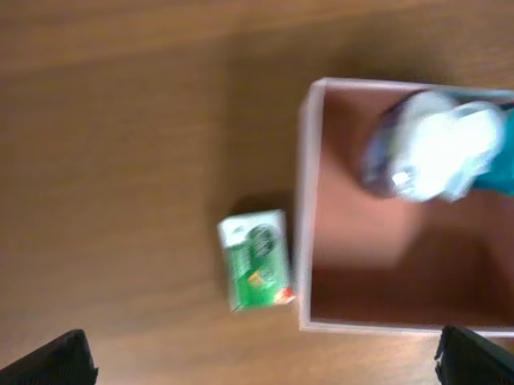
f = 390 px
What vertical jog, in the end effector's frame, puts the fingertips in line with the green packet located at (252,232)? Down by 0.101m.
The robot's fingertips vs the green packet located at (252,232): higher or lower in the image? Lower.
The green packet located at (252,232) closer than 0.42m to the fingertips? Yes.
